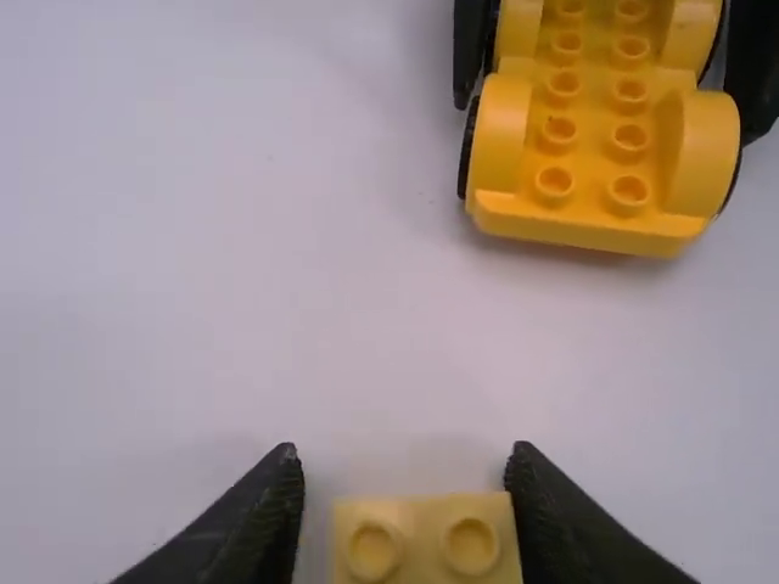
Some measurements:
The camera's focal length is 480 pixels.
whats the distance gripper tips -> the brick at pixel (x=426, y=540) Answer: Measured at the fingertips, my distance to the brick at pixel (x=426, y=540) is 1.7 centimetres.
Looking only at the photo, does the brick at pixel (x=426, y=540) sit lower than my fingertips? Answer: Yes.
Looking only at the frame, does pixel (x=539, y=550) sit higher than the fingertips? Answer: No.
